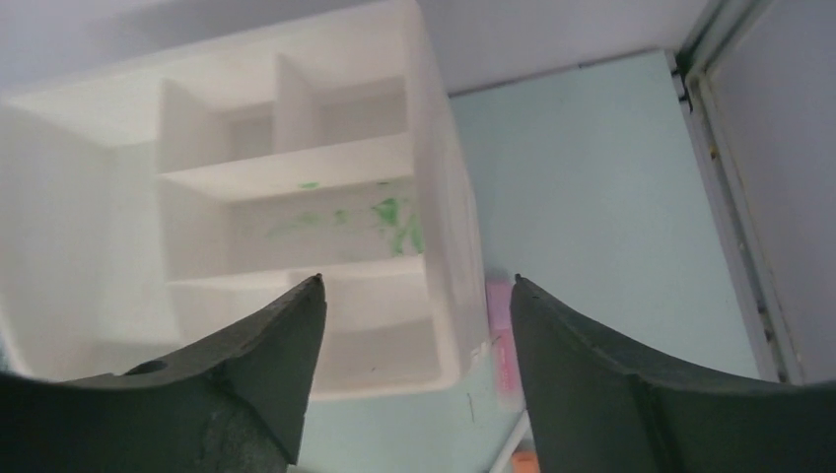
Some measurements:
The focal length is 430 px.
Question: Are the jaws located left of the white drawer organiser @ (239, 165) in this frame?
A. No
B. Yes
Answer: A. No

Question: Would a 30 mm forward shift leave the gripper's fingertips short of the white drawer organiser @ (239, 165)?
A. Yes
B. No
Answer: A. Yes

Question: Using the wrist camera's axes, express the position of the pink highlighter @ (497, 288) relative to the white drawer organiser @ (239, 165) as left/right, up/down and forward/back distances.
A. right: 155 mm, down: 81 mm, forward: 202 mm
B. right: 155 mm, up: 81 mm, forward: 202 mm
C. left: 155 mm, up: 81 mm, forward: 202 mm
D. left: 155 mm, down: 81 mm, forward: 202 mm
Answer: A. right: 155 mm, down: 81 mm, forward: 202 mm

